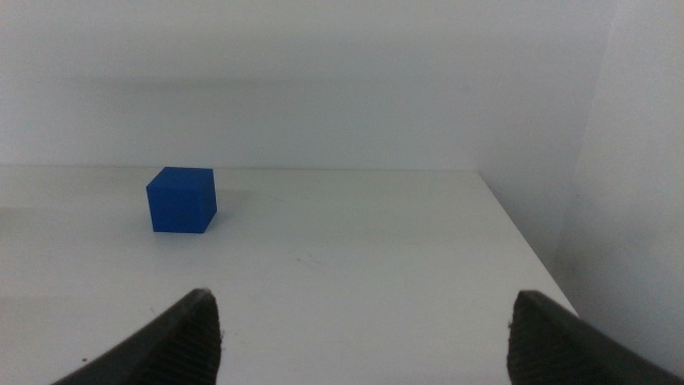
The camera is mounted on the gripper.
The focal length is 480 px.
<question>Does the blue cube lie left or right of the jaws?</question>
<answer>Left</answer>
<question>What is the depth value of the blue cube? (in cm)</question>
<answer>48 cm</answer>
